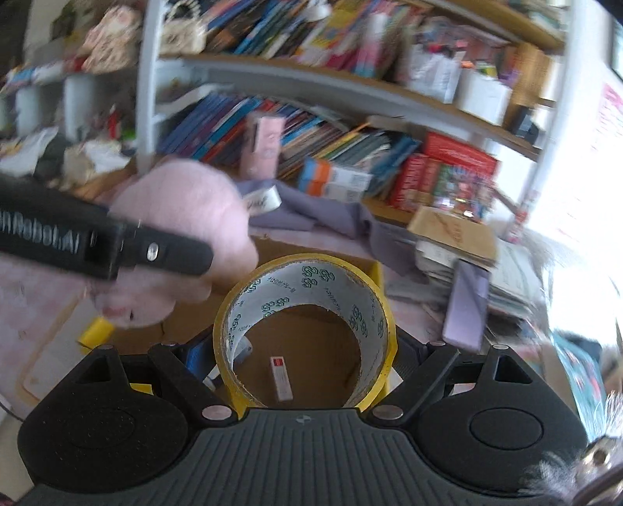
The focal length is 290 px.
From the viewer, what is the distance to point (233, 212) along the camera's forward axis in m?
0.144

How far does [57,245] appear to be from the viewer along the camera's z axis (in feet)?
0.207

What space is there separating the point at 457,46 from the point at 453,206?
1.203 ft

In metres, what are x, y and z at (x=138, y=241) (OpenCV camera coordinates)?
(-0.057, -0.006, 0.090)

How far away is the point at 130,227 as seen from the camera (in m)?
0.087

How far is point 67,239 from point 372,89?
26.45 inches

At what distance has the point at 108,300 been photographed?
0.111 meters

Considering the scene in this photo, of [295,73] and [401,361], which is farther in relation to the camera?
[295,73]

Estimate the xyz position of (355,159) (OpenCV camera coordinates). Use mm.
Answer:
(126, -236, 651)

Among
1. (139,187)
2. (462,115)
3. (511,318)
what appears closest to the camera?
(139,187)

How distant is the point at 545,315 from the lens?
44.2 centimetres

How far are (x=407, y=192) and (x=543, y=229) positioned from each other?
690mm

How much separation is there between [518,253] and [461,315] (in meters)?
0.288

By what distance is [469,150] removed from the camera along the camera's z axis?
1.989ft

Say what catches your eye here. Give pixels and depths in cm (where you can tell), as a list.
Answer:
- pink plush toy (183, 218): 12.7 cm
- yellow tape roll (306, 331): 38.5 cm
- yellow box (376, 273)

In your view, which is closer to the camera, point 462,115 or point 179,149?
point 462,115

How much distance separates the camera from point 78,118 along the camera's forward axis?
0.695m

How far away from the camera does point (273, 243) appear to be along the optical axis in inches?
13.53
